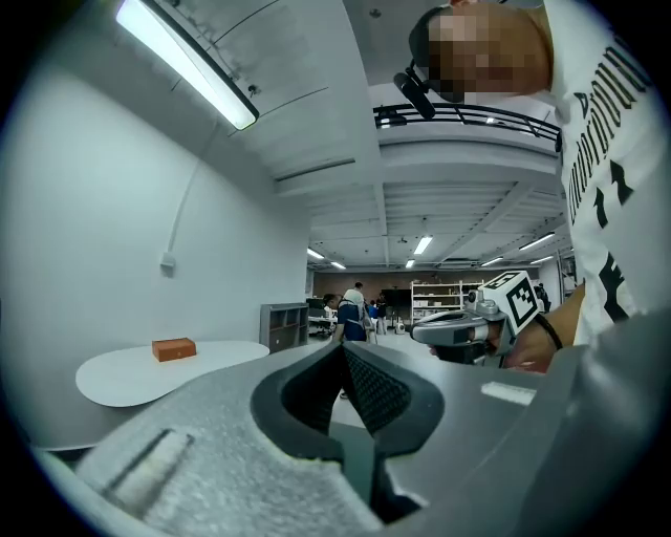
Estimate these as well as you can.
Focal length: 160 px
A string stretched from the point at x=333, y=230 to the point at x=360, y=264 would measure 212 centimetres.
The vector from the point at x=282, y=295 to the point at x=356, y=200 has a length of 175 centimetres.
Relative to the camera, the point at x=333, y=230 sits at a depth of 347 centimetres.
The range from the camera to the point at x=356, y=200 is 232 centimetres.
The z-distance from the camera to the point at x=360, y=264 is 526 centimetres.
